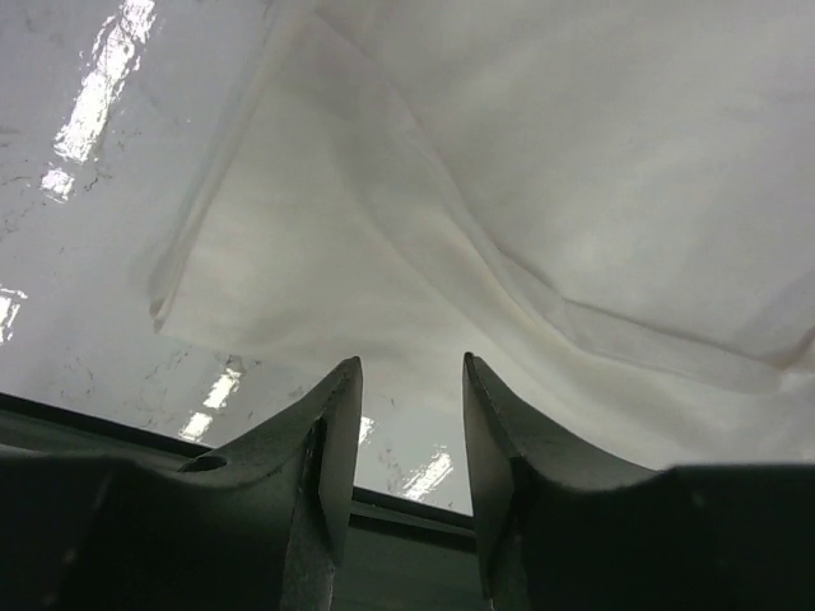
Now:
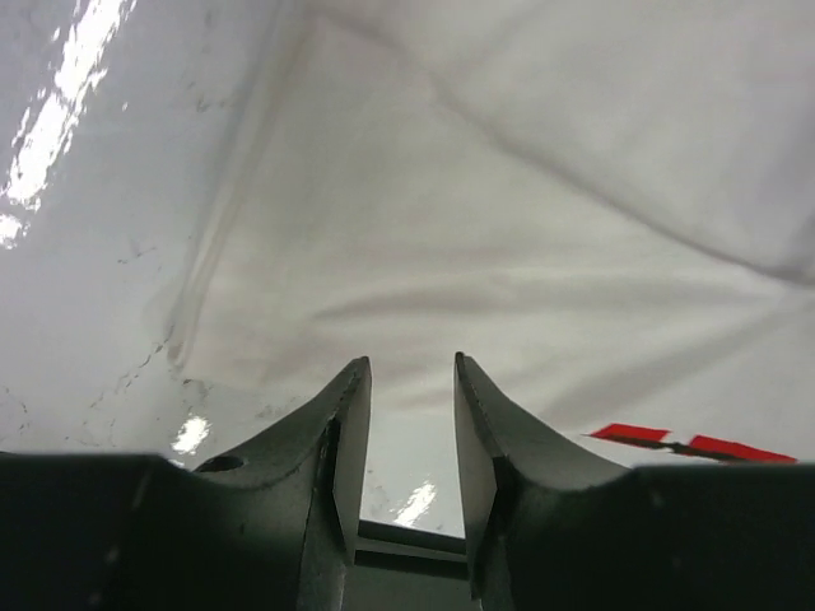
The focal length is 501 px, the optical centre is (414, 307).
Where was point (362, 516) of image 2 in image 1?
[378, 488]
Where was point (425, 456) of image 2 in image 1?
[441, 439]
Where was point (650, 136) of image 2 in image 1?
[686, 150]
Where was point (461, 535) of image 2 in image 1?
[471, 512]
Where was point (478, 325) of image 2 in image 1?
[499, 322]
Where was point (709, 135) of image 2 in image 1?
[750, 150]
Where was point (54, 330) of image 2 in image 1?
[113, 307]
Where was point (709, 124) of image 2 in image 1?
[751, 139]
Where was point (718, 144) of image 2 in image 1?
[759, 159]
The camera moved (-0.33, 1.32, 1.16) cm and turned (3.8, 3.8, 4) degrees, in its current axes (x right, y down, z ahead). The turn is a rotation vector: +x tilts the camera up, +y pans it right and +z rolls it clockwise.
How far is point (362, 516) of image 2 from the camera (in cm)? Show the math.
Same point in image 1: (378, 488)
Lens distortion: small
With the camera's turn undone = (378, 488) rotated by (-3.8, -3.8, -4) degrees = (357, 531)
Disparity in y = 531 - 516 = 15 px
Pixels from centre = 531 - 307 = 224 px
Depth = (focal length × move down - pixels from centre × move ahead) / disparity = (501 × 1.32 - 224 × 1.16) / 15 = (661.32 - 259.84) / 15 = 401.48 / 15 = 26.8 cm
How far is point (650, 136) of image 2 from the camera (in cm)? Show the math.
Same point in image 1: (686, 150)
Lens distortion: small
With the camera's turn undone = (686, 150) rotated by (-3.8, -3.8, -4) degrees = (630, 174)
Disparity in y = 174 - 136 = 38 px
Pixels from centre = 174 - 307 = -133 px
Depth = (focal length × move down - pixels from centre × move ahead) / disparity = (501 × 1.32 - (-133) × 1.16) / 38 = (661.32 - (-154.28)) / 38 = 815.6 / 38 = 21.5 cm
